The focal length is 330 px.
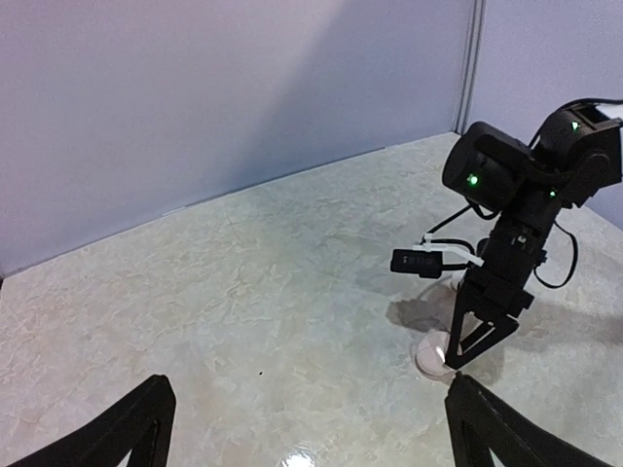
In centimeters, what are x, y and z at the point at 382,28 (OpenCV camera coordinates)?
(15.0, -41.0, 58.4)

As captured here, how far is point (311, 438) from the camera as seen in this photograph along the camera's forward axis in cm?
26.6

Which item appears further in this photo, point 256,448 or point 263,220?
point 263,220

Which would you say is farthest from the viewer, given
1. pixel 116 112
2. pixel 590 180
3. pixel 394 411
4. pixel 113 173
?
pixel 113 173

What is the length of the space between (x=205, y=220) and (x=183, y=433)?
34.1 centimetres

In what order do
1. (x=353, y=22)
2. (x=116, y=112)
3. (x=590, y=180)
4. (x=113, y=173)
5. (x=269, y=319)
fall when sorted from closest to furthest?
(x=590, y=180) < (x=269, y=319) < (x=116, y=112) < (x=113, y=173) < (x=353, y=22)

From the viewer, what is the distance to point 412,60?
0.67 meters

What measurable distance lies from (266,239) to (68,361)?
0.33 meters

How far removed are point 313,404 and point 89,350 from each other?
0.901 ft

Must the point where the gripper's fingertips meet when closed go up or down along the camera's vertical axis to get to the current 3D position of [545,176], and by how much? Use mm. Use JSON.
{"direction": "up", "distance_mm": 97}

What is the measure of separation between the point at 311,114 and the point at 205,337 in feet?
1.47

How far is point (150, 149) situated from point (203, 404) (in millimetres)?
392

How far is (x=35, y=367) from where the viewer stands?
293mm

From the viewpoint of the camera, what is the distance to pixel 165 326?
0.36 m

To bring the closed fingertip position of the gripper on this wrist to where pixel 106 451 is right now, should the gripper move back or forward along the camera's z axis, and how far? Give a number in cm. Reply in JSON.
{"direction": "back", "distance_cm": 3.8}

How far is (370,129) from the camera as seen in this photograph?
717mm

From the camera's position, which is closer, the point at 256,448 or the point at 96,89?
the point at 256,448

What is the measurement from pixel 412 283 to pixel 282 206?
0.25m

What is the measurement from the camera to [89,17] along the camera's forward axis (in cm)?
32.3

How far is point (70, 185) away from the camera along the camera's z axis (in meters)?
0.43

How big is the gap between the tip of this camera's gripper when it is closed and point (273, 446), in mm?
224

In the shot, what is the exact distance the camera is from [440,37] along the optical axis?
0.68 meters

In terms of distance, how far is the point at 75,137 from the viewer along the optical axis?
404 millimetres

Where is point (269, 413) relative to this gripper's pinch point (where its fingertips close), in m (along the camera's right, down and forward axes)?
(-0.038, 0.125, 0.194)

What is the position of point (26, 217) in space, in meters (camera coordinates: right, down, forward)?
(-0.464, -0.019, 0.410)

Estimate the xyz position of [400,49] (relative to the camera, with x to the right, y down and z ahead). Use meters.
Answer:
(0.201, -0.395, 0.637)

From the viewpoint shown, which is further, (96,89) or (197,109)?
(197,109)
